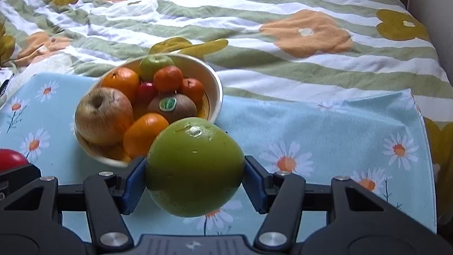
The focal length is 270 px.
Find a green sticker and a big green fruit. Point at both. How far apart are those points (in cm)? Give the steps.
Green sticker: pixel (167, 104), depth ≈ 32.2 cm
Big green fruit: pixel (195, 166), depth ≈ 11.5 cm
Difference across the image ≈ 3.7 cm
Depth difference = 32.2 − 11.5 = 20.7 cm
Distance = √(difference across the image² + depth difference²) = √(3.7² + 20.7²) = 21.0 cm
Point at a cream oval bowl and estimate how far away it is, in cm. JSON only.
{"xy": [193, 67], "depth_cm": 38.9}
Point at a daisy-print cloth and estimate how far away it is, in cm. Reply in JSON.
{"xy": [374, 141], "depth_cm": 27.6}
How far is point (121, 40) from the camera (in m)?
0.916
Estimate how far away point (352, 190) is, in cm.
7.9
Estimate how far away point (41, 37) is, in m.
1.030
